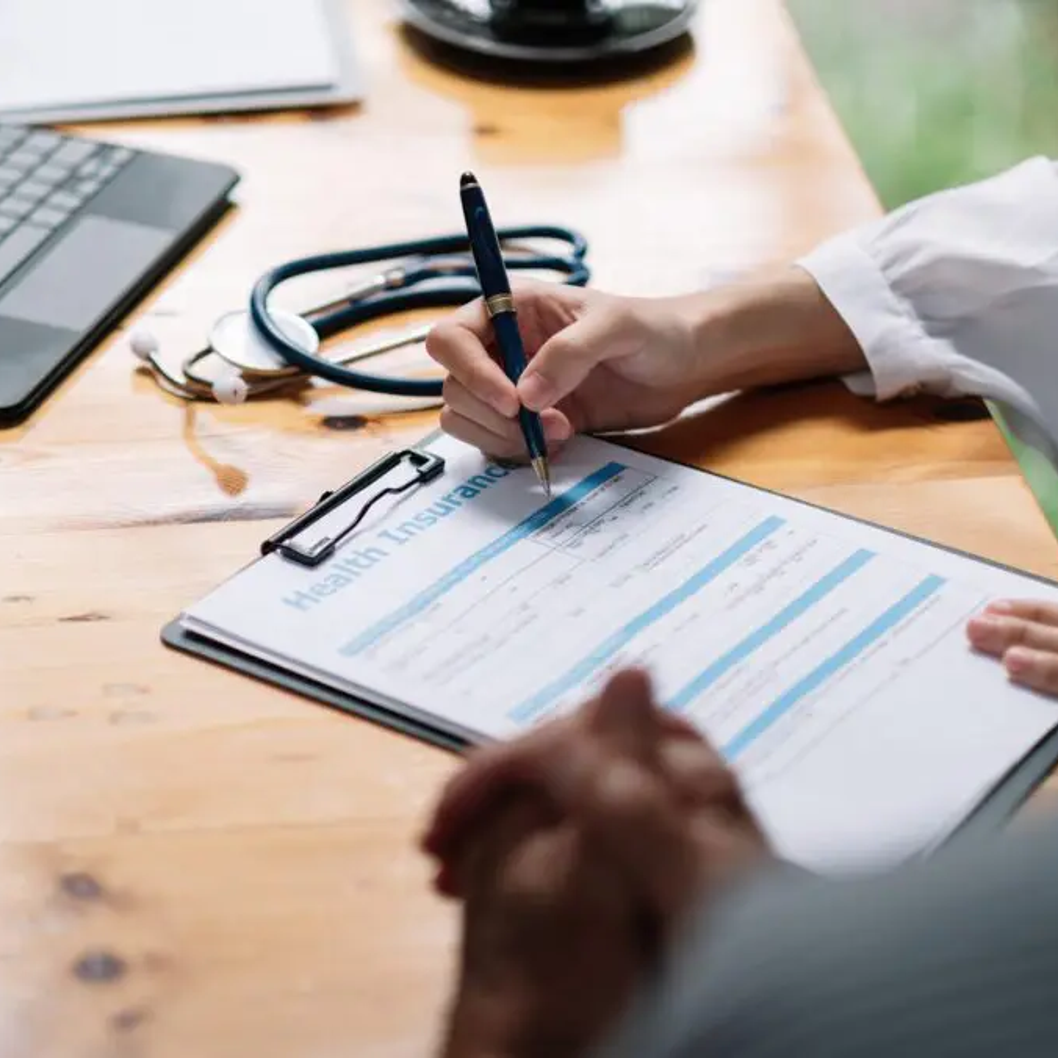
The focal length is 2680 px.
### Length of the straight line joining the clipboard located at (443, 739) and the stethoscope located at (302, 335)?
approximately 11.0 in

### Length of the straight line joining the ballpoint pen located at (503, 315) and the white paper on desk located at (673, 604)?
approximately 6.4 in

### Length of the straight line joining pixel (182, 595) and pixel (337, 526)?
approximately 2.7 in

### Length of the straight line joining pixel (475, 356) and pixel (720, 138)?
approximately 12.8 in

### How far away does the clipboard located at (443, 739) sit from the point where this was shot?
approximately 38.4 in

### Depth estimate for the ballpoint pen located at (503, 315), please.
approximately 43.7 in

